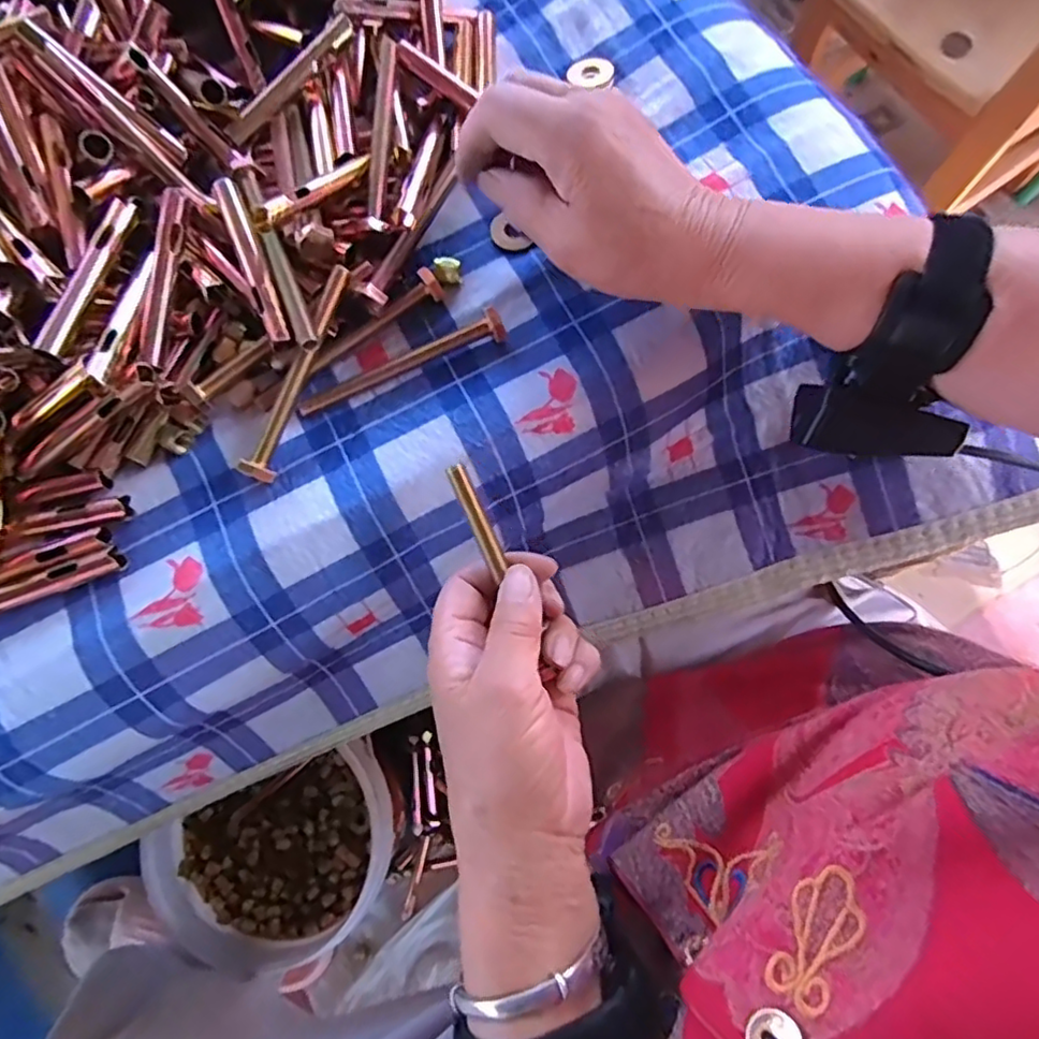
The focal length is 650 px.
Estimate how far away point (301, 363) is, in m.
0.293
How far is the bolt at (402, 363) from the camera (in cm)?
30.8
